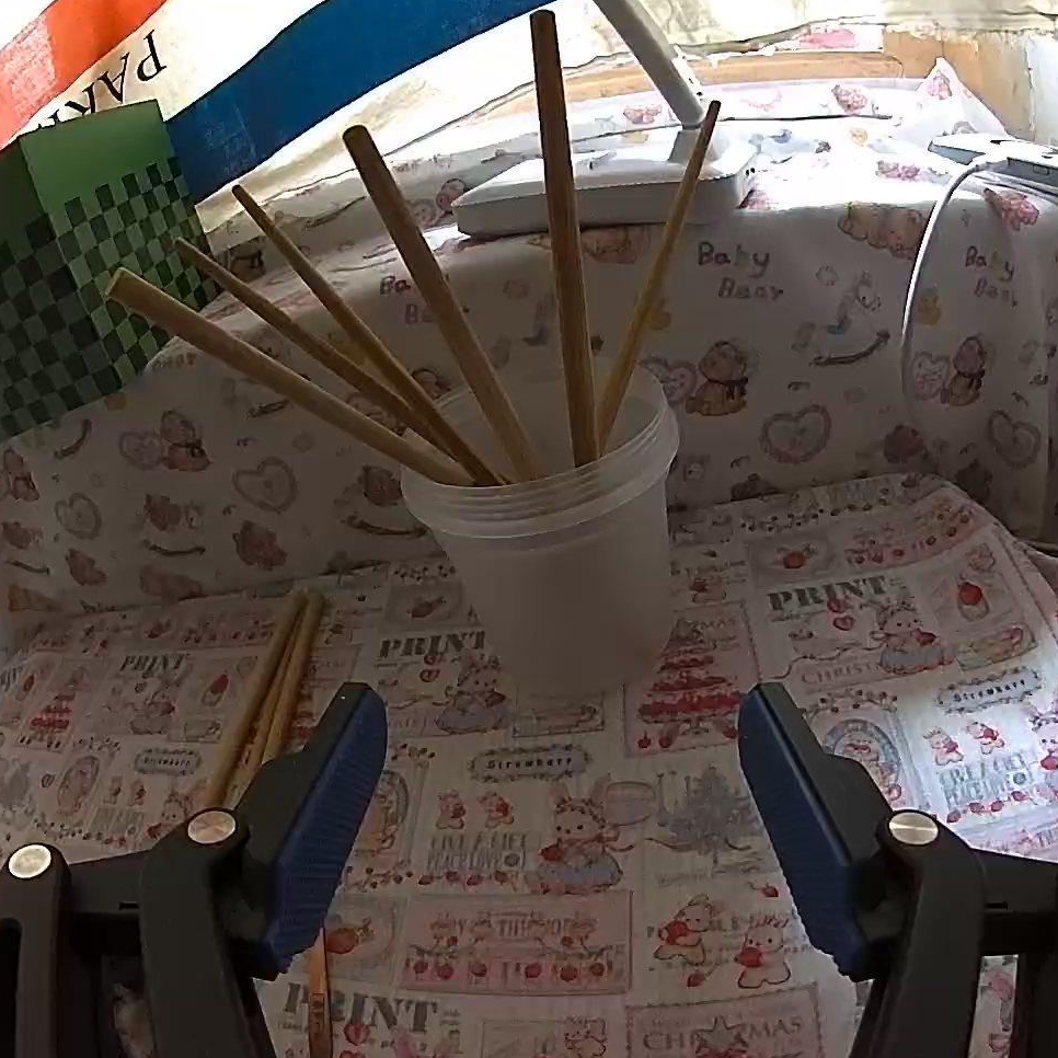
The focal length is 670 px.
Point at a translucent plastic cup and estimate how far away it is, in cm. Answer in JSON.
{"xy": [561, 563], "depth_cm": 20.9}
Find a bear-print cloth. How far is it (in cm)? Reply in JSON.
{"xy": [585, 993], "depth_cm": 15.7}
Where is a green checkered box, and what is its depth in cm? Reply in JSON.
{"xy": [49, 341], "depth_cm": 23.3}
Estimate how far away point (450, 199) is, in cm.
33.4
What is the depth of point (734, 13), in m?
0.189
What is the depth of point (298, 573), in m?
0.347
